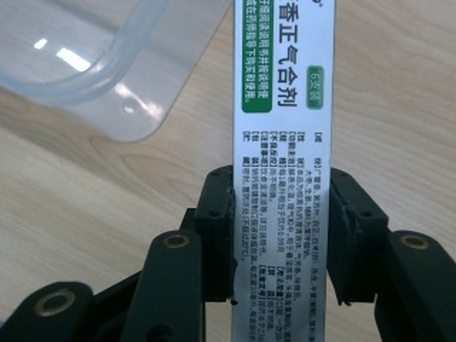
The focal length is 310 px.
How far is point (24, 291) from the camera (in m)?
0.210
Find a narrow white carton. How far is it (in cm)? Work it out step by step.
Pixel: (284, 27)
Endpoints: (234, 170), (329, 171)
Span in pixels = √((329 - 234)² + (171 - 170)²) = 95 px
True span ≈ 2.8 cm
Distance = focal length × true span / span in pixels = 310 × 2.8 / 95 = 9.1 cm
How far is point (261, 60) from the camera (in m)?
0.089
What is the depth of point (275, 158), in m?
0.090
